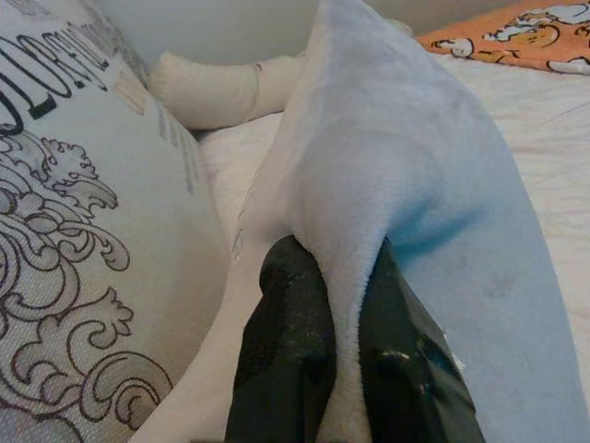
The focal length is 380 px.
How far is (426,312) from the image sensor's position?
0.064 m

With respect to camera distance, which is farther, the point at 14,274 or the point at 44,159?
the point at 44,159

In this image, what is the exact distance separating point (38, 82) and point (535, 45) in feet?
3.224

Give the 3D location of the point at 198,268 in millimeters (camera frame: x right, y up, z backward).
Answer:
(-79, -36, -298)

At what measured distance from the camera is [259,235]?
0.388 feet

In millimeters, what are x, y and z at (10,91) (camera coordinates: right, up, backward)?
(-181, 83, -235)

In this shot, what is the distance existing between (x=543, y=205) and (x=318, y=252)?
1.607ft

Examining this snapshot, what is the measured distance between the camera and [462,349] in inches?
3.76

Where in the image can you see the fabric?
(406,175)

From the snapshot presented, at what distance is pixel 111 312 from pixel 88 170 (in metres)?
0.114

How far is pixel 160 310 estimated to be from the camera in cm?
22.1

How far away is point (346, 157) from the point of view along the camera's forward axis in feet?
0.288

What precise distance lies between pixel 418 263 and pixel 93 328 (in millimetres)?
149

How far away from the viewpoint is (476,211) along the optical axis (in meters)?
0.115

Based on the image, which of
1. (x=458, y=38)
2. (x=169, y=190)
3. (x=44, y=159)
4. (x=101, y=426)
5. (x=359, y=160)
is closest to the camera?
(x=359, y=160)

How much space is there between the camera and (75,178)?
233 millimetres

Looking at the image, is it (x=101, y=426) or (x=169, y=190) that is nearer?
(x=101, y=426)

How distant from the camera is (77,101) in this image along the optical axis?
306 mm
